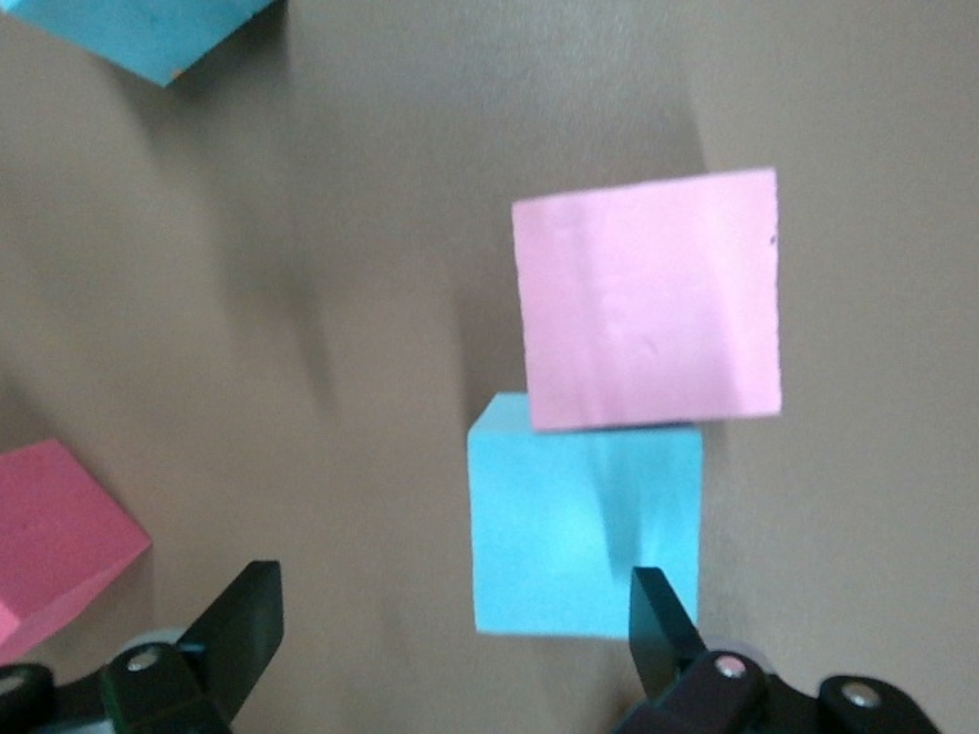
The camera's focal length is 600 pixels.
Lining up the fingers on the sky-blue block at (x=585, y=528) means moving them 1.4 inches right and 0.9 inches up.
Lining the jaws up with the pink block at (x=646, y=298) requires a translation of 1.9 inches right and 3.2 inches up.
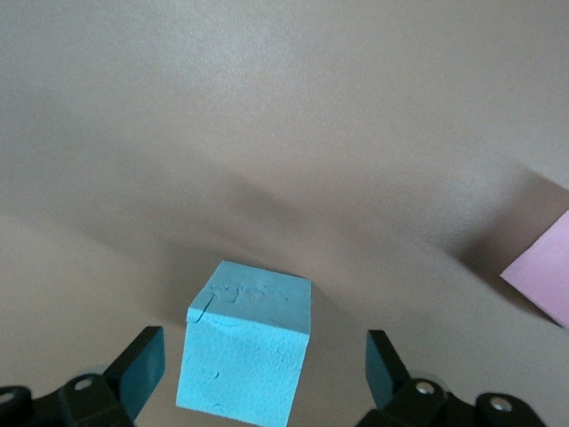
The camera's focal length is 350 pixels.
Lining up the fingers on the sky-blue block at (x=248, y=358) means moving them 0.3 inches left and 0.3 inches down.
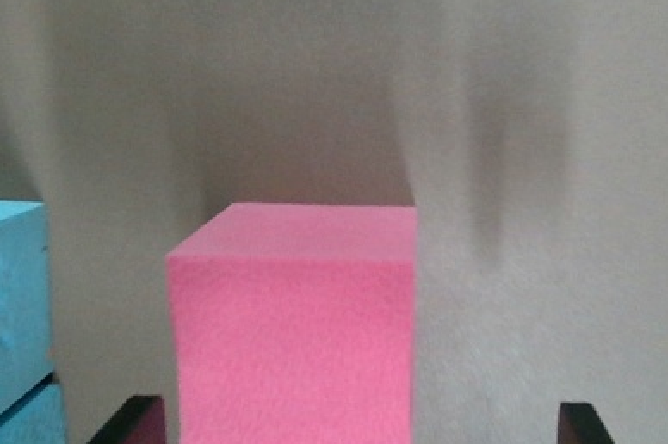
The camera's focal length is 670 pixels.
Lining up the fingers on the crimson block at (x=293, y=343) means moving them 0.6 inches left and 1.1 inches up.
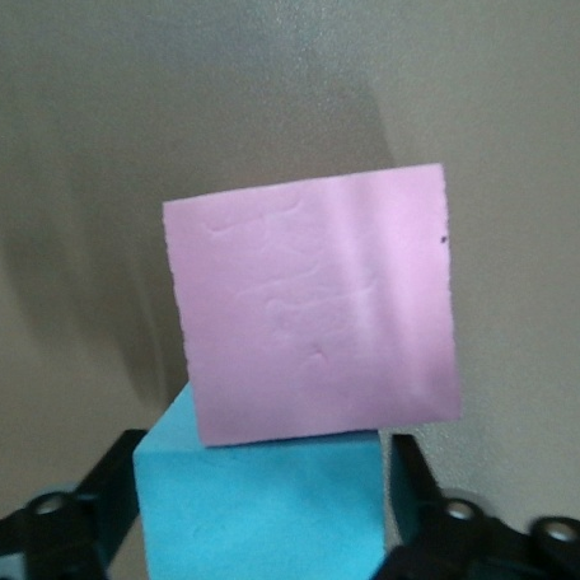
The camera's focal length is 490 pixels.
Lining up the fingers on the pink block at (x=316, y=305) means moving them 0.5 inches right and 2.4 inches up.
